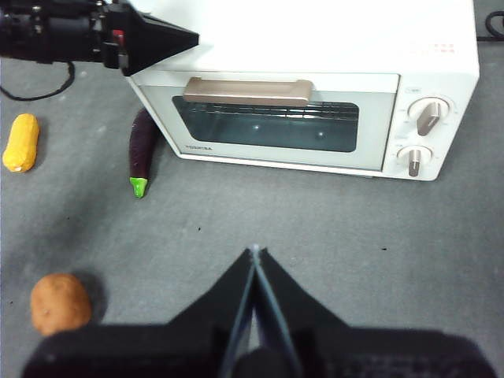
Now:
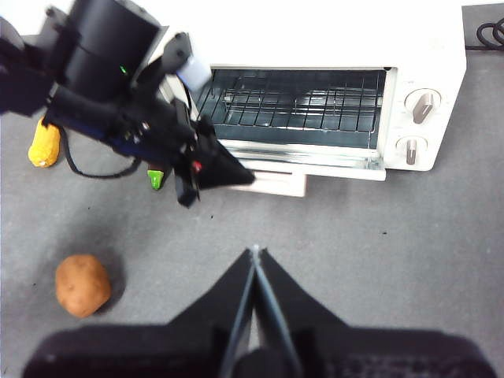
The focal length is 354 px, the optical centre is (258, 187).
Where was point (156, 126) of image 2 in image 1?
moved
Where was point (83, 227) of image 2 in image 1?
[62, 239]
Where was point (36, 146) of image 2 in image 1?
[11, 151]
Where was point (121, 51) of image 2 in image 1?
moved
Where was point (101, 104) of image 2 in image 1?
moved
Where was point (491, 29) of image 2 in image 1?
[500, 18]
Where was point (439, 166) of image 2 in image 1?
[443, 174]
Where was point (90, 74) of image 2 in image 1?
moved
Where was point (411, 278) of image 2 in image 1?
[412, 300]
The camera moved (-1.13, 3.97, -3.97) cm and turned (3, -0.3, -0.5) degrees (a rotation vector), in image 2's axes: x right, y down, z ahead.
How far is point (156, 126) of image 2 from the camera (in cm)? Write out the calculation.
In image 1: it moved, so can't triangulate
Depth by eye ≈ 33.6 cm
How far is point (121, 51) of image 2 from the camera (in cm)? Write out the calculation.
In image 1: it moved, so can't triangulate
Depth by eye ≈ 28.0 cm
